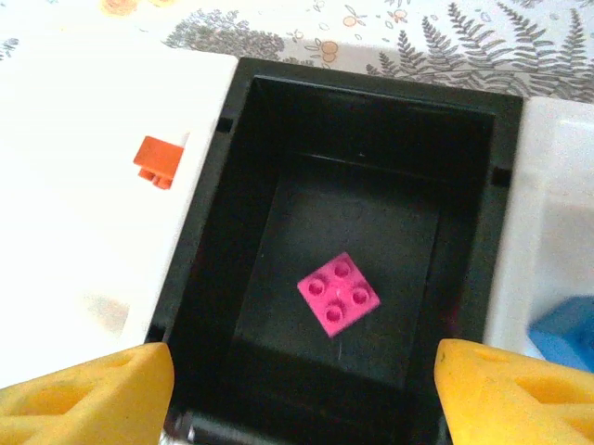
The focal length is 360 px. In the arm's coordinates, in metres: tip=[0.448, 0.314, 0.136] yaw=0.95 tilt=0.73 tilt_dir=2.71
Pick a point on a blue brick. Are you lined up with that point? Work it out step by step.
Blue brick: pixel (566, 329)
Going straight down, the gripper lands at: (336, 340)
Gap right in the picture ≈ 0.104 m
Gap up in the picture ≈ 0.004 m
Picture right, in the arm's axes = (cos(yaw), sin(yaw)) = (cos(0.95), sin(0.95)) = (0.582, 0.813)
Picture up, in the arm's axes = (-sin(yaw), cos(yaw)) = (-0.813, 0.582)
Move = gap right · picture right + gap up · picture up = 0.104 · (0.582, 0.813) + 0.004 · (-0.813, 0.582) = (0.057, 0.087) m
Target = tip + move = (0.448, 0.314) + (0.057, 0.087) = (0.505, 0.401) m
Length of the move = √(0.057² + 0.087²) = 0.104 m
Lined up (within 0.02 m)? 0.104 ≥ 0.02, so no
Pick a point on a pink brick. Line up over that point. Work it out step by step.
Pink brick: pixel (339, 292)
Going straight down, the gripper lands at: (336, 340)
Gap right in the picture ≈ 0.003 m
Gap up in the picture ≈ 0.025 m
Picture right, in the arm's axes = (cos(yaw), sin(yaw)) = (cos(0.95), sin(0.95)) = (0.582, 0.813)
Picture up, in the arm's axes = (-sin(yaw), cos(yaw)) = (-0.813, 0.582)
Move = gap right · picture right + gap up · picture up = 0.003 · (0.582, 0.813) + 0.025 · (-0.813, 0.582) = (-0.019, 0.017) m
Target = tip + move = (0.448, 0.314) + (-0.019, 0.017) = (0.429, 0.331) m
Length of the move = √((-0.019)² + 0.017²) = 0.025 m
Lined up to begin with (within 0.02 m)? 0.025 ≥ 0.02, so no
